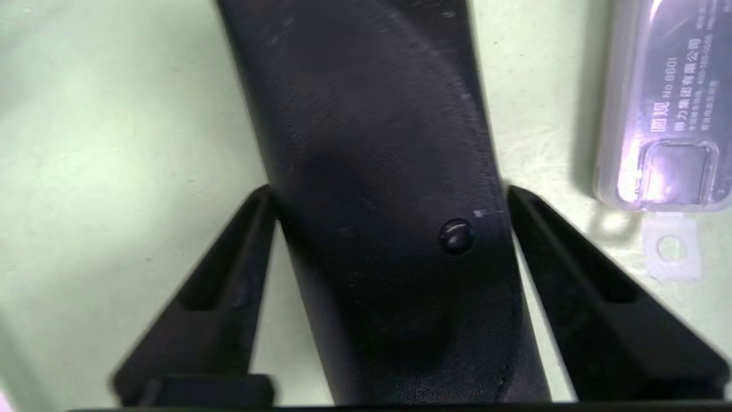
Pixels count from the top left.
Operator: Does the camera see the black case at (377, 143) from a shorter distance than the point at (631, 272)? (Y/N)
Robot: Y
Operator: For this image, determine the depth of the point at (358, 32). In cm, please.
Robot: 9
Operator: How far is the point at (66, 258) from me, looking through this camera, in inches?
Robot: 6
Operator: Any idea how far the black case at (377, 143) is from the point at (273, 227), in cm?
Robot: 4
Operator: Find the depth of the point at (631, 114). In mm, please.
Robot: 109
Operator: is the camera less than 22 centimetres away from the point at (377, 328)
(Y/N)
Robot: Y
